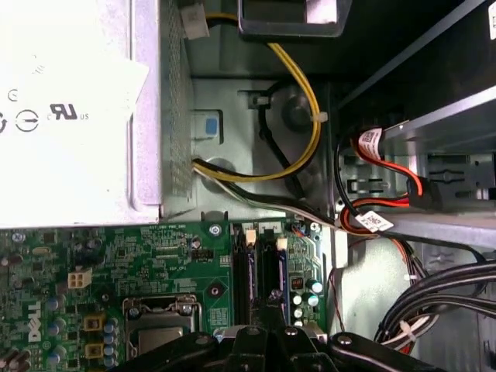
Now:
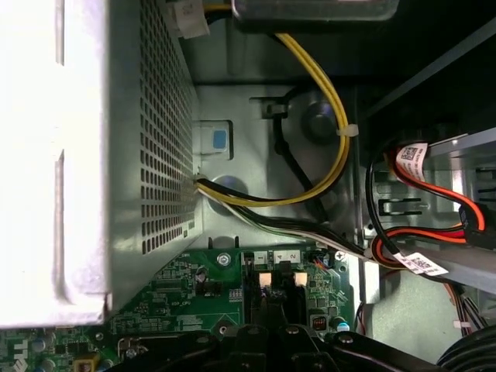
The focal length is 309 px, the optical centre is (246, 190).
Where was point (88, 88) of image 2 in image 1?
[148, 75]
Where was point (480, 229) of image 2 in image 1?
[419, 194]
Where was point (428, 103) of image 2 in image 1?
[383, 96]
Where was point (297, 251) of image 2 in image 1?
[279, 223]
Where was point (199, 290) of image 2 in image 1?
[194, 256]
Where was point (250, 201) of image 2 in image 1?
[239, 177]
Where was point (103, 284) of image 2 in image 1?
[158, 199]
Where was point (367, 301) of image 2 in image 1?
[337, 266]
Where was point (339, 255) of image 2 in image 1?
[313, 226]
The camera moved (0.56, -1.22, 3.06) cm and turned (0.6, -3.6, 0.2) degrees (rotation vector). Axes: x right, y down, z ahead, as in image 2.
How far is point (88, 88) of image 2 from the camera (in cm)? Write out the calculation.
In image 1: (148, 75)
Lens distortion: small
With the camera's turn undone = (148, 75) rotated by (-0.6, 3.6, -0.2) degrees = (169, 81)
Parallax in x = 169 − 88 = 81 px
Pixels from centre = 169 − 246 = -77 px
Depth = (focal length × move right − pixels from centre × move ahead) ÷ parallax = (309 × 0.56 − (-77) × 3.06) ÷ 81 = (173.04 − (-235.62)) ÷ 81 = 408.66 ÷ 81 = 5.0 cm
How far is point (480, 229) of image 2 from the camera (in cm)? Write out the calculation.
In image 1: (419, 194)
Lens distortion: small
With the camera's turn undone = (419, 194) rotated by (-0.6, 3.6, -0.2) degrees = (446, 197)
Parallax in x = 446 − 480 = -34 px
Pixels from centre = 446 − 246 = 200 px
Depth = (focal length × move right − pixels from centre × move ahead) ÷ parallax = (309 × 0.56 − 200 × 3.06) ÷ (-34) = (173.04 − 612) ÷ (-34) = -438.96 ÷ (-34) = 12.9 cm
